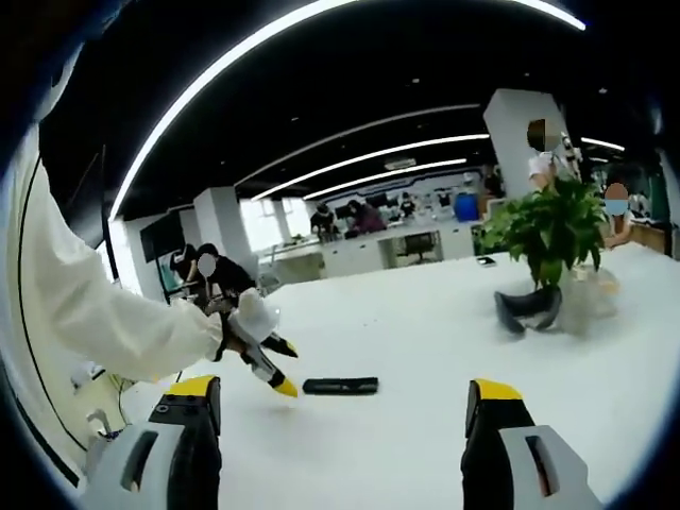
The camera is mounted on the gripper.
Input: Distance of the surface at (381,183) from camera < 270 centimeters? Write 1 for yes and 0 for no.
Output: 0
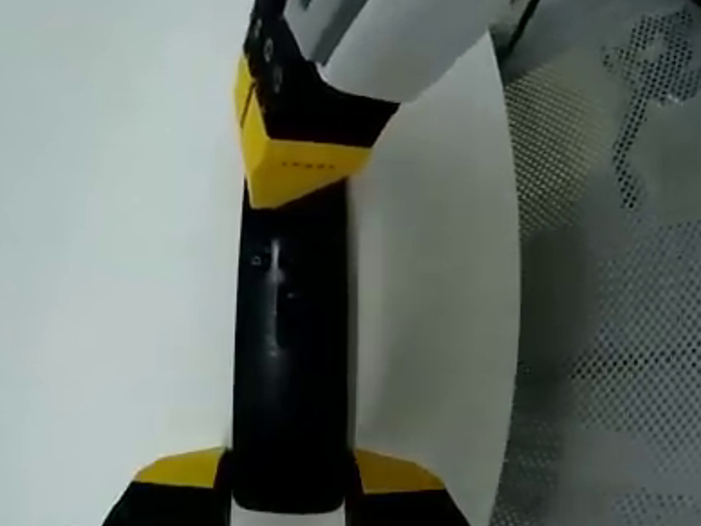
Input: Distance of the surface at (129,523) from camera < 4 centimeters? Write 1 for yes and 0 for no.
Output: 0
